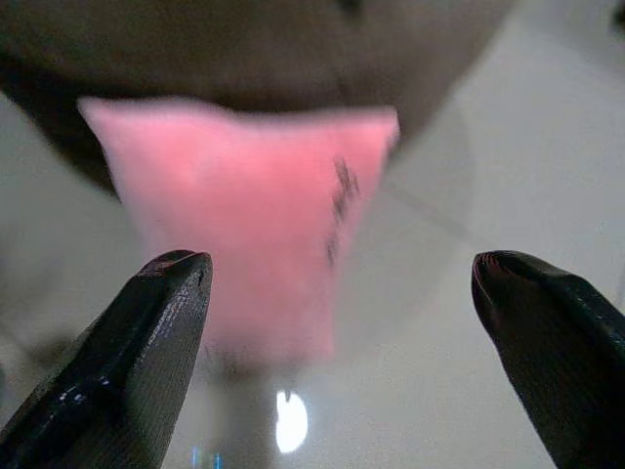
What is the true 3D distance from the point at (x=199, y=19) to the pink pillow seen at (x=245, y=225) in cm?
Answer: ~19.2 centimetres
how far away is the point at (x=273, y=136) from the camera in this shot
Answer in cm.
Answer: ~37.6 centimetres
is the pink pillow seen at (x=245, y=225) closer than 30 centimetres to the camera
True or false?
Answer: False
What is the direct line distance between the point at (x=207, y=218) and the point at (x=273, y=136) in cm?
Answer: ~10.0 centimetres
